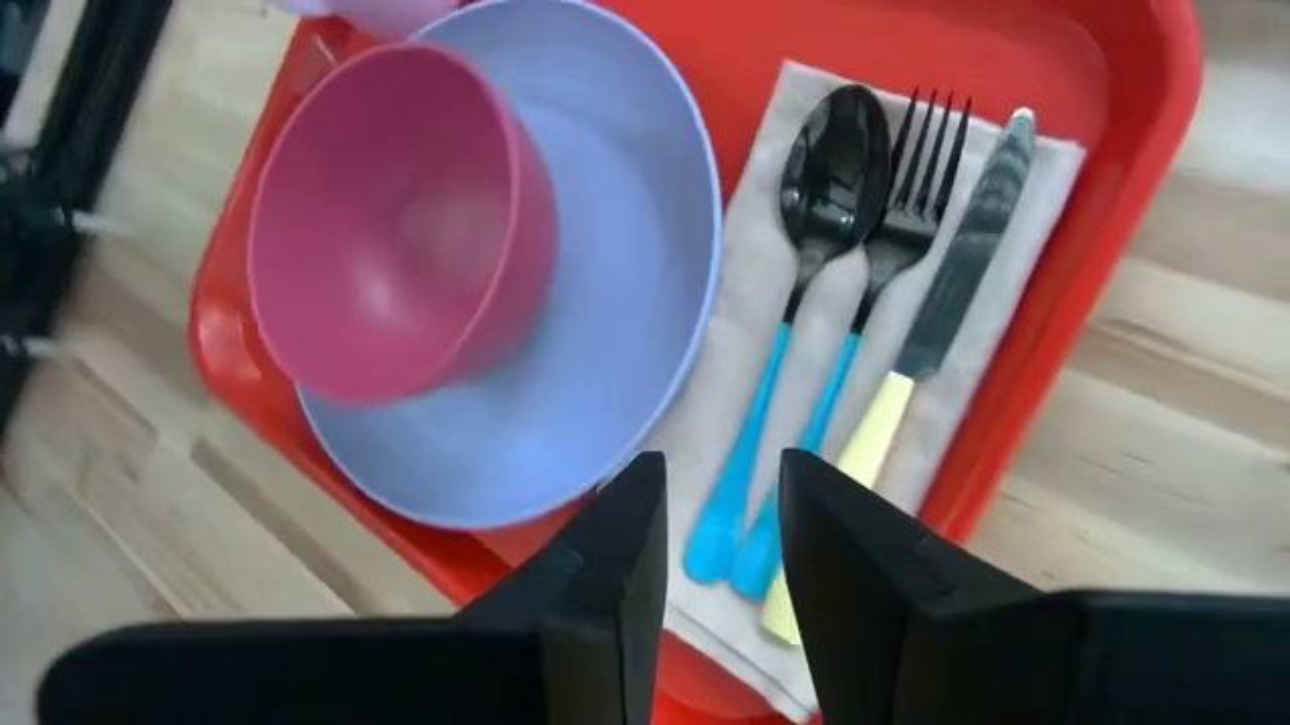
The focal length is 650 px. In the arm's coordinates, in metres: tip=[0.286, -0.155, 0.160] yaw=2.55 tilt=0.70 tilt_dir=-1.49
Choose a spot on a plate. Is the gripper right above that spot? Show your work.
Plate: pixel (607, 343)
Going straight down, the gripper lands at: (873, 476)
Error right in the image ≈ -0.115 m
Error up in the image ≈ 0.061 m
Image right, in the arm's axes = (cos(yaw), sin(yaw)) = (cos(2.55), sin(2.55)) = (-0.830, 0.558)
Image up, in the arm's axes = (-sin(yaw), cos(yaw)) = (-0.558, -0.830)
Move = error right × image right + error up × image up = -0.115 × (-0.830, 0.558) + 0.061 × (-0.558, -0.830) = (0.061, -0.115) m
Goal = tip + move = (0.286, -0.155) + (0.061, -0.115) = (0.347, -0.270) m
Length of the move = √(0.061² + (-0.115)²) = 0.130 m
Lined up (within 0.02 m)? 0.130 ≥ 0.02, so no
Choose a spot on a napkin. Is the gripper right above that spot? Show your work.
Napkin: pixel (750, 303)
Going straight down, the gripper lands at: (873, 476)
Error right in the image ≈ -0.045 m
Error up in the image ≈ 0.073 m
Image right, in the arm's axes = (cos(yaw), sin(yaw)) = (cos(2.55), sin(2.55)) = (-0.830, 0.558)
Image up, in the arm's axes = (-sin(yaw), cos(yaw)) = (-0.558, -0.830)
Move = error right × image right + error up × image up = -0.045 × (-0.830, 0.558) + 0.073 × (-0.558, -0.830) = (-0.003, -0.086) m
Goal = tip + move = (0.286, -0.155) + (-0.003, -0.086) = (0.283, -0.241) m
Length of the move = √((-0.003)² + (-0.086)²) = 0.086 m
Lined up (within 0.02 m)? 0.086 ≥ 0.02, so no
